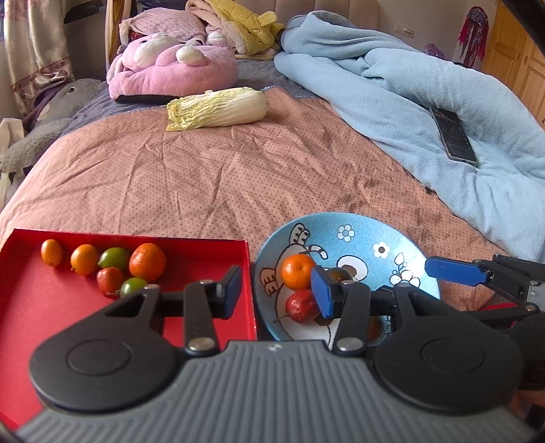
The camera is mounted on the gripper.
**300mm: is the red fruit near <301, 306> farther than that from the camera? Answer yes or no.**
No

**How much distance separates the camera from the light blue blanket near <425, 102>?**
~478mm

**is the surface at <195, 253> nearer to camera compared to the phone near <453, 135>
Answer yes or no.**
Yes

